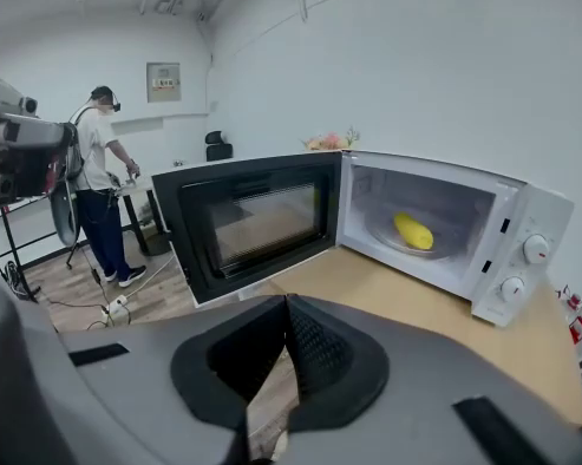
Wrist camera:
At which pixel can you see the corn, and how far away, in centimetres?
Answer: (412, 231), 35.0cm
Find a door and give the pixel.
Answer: (250, 218)
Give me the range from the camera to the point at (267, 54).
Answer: 115.2cm
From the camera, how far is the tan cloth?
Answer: no tan cloth visible
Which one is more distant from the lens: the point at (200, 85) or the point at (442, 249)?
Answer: the point at (200, 85)
